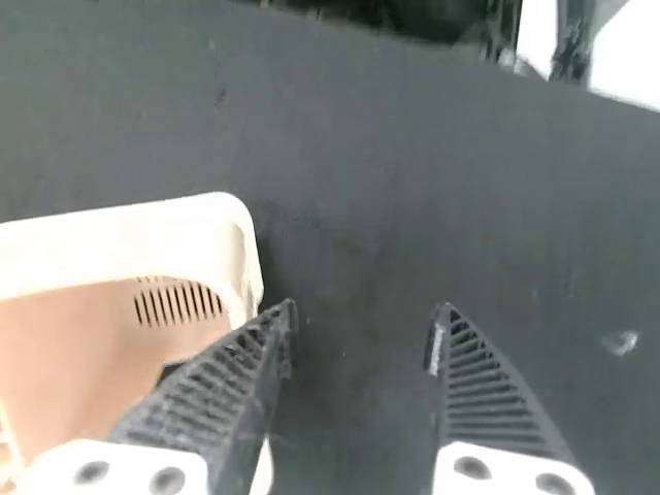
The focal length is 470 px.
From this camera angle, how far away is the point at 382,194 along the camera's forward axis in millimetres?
289

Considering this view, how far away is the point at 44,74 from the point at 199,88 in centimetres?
9.7

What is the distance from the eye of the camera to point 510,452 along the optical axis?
80 millimetres

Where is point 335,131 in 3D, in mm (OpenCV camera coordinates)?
(7, -69, 295)

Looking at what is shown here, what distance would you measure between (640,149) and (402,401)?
22.1cm

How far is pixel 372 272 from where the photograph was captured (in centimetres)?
28.1

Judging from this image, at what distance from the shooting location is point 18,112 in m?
0.289

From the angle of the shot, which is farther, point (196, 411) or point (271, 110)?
point (271, 110)

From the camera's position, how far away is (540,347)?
0.278 m

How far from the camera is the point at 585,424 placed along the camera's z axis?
0.892 feet

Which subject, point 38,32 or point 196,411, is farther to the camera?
point 38,32

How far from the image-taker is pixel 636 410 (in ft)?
0.899

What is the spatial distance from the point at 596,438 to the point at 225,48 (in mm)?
326

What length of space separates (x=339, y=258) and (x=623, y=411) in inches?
7.41

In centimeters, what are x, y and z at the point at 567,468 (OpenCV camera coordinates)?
(3.9, 3.7, 7.6)

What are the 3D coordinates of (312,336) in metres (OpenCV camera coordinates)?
(-0.007, 0.056, 0.273)

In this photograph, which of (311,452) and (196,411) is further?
(311,452)

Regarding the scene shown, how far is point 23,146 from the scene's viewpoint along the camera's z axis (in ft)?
0.937

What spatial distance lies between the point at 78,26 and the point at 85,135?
76 millimetres

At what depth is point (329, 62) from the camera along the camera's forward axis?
0.304 m

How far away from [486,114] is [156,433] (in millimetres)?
280
